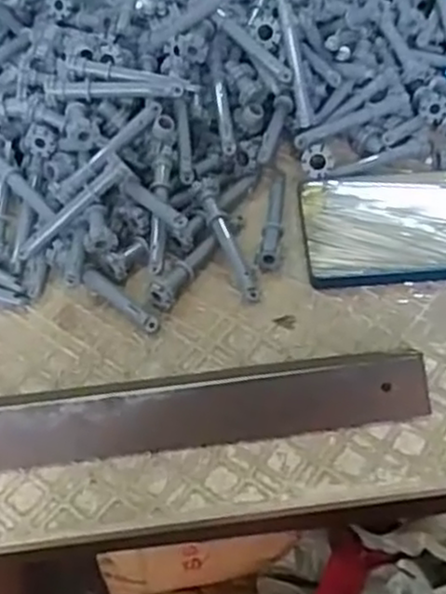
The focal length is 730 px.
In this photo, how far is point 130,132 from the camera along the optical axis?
51.4 centimetres

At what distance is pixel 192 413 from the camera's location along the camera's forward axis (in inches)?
16.40

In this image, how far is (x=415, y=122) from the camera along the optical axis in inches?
21.55

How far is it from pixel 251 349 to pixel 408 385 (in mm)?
99

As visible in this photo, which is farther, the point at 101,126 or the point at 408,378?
the point at 101,126

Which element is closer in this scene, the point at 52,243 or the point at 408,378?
the point at 408,378

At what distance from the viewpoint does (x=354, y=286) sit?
479 millimetres

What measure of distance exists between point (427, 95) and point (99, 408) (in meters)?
0.34

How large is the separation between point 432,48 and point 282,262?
239 millimetres

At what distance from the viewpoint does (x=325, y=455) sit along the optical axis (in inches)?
16.09

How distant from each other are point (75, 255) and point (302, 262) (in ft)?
0.50

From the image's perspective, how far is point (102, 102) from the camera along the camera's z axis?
0.53m

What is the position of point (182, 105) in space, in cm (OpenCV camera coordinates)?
(-2.9, -14.0, 53.4)

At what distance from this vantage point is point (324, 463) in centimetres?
40.5

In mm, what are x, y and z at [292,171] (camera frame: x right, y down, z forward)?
(53, -94, 546)

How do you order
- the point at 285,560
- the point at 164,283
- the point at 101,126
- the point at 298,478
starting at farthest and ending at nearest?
the point at 285,560 > the point at 101,126 > the point at 164,283 > the point at 298,478

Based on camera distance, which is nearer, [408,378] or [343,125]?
[408,378]

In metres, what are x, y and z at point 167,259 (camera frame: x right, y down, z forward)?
(-0.038, -0.025, 0.497)

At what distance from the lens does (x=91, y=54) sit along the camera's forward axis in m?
0.54

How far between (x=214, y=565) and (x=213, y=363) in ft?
2.19

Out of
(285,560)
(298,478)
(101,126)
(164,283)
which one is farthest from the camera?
(285,560)

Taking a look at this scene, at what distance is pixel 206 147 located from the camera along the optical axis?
21.75 inches

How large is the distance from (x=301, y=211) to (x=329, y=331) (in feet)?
0.32
